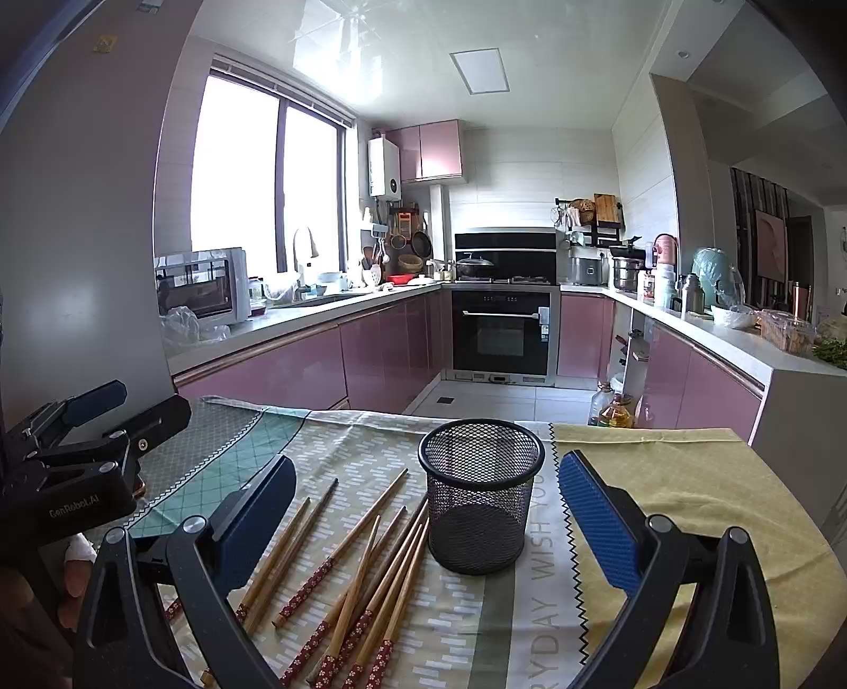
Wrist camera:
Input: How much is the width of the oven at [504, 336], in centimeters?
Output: 80.3 cm.
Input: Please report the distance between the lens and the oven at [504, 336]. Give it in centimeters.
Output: 238.0 cm.
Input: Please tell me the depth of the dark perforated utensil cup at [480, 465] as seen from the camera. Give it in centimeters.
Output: 24.0 cm.
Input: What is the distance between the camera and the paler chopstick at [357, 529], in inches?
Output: 10.1 in.
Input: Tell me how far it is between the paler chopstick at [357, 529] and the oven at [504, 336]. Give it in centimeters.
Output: 225.0 cm.
